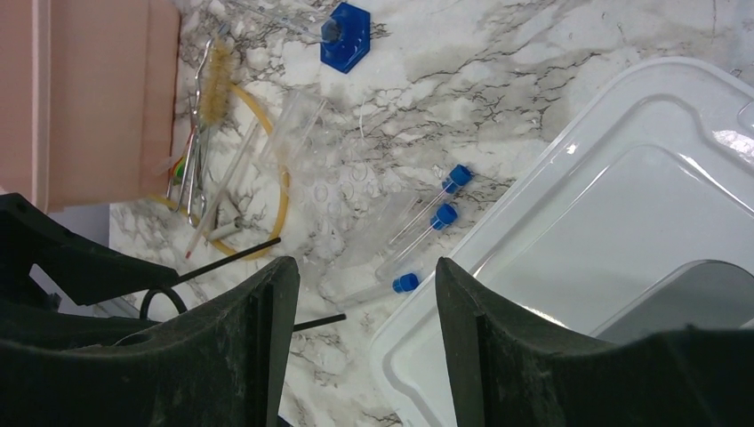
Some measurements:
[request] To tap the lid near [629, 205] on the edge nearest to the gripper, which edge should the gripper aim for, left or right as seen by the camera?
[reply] Left
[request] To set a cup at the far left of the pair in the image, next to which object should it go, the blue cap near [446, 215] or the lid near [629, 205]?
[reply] The blue cap
